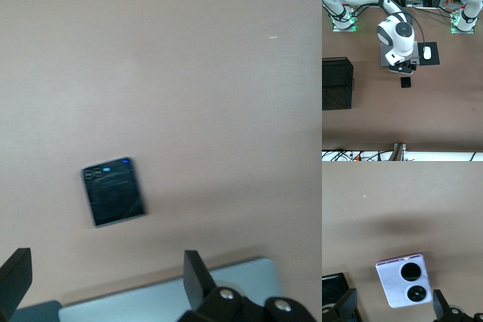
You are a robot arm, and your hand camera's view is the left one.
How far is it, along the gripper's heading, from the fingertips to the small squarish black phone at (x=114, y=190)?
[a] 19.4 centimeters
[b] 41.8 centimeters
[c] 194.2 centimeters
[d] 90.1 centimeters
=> [a] 19.4 centimeters
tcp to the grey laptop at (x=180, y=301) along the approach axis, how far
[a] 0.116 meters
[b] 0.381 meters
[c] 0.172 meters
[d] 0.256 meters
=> [c] 0.172 meters
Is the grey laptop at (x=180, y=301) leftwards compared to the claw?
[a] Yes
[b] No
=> [b] No
